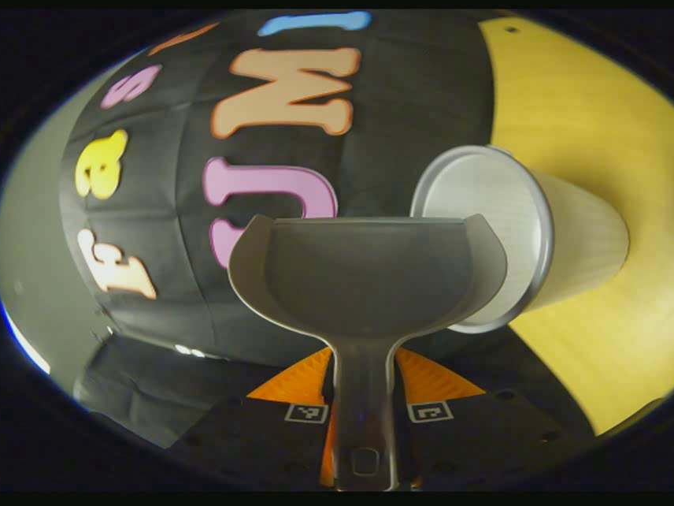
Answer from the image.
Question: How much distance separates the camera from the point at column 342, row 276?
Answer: 12.9 centimetres.

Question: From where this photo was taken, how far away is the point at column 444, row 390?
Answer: 7.6 centimetres.

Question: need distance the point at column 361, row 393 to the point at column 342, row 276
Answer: 6.7 centimetres.

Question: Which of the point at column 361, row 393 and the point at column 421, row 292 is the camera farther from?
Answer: The point at column 421, row 292.

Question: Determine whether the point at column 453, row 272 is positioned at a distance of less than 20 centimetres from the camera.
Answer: Yes.

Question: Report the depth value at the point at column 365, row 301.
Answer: 12.4 centimetres.

